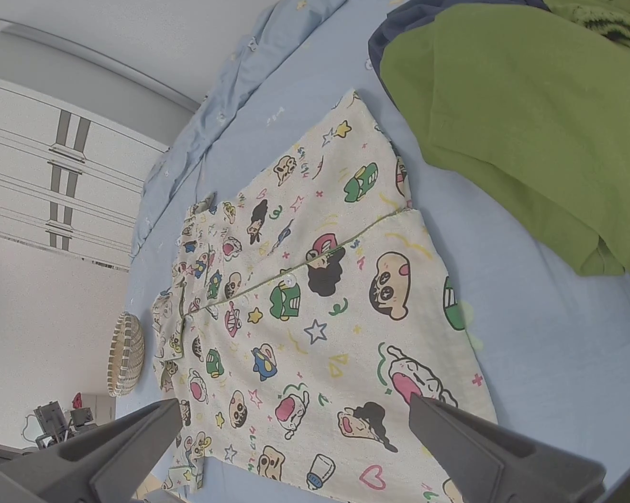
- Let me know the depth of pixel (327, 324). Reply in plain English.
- 22.3 centimetres, roughly.
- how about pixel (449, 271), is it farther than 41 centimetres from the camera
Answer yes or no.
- no
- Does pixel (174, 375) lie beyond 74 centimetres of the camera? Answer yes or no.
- no
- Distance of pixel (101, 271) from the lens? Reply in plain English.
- Estimated at 218.0 centimetres.
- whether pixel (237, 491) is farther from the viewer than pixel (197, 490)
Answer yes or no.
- no
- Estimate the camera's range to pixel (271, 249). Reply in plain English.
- About 32.2 centimetres.
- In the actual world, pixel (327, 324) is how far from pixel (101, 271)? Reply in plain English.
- About 309.5 centimetres.
